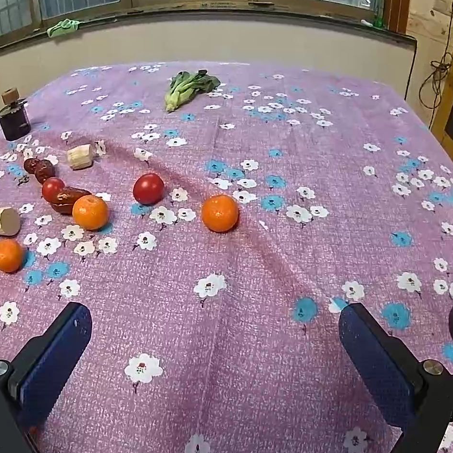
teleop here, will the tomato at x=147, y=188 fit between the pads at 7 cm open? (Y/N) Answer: Y
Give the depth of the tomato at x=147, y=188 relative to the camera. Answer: 28.8 cm
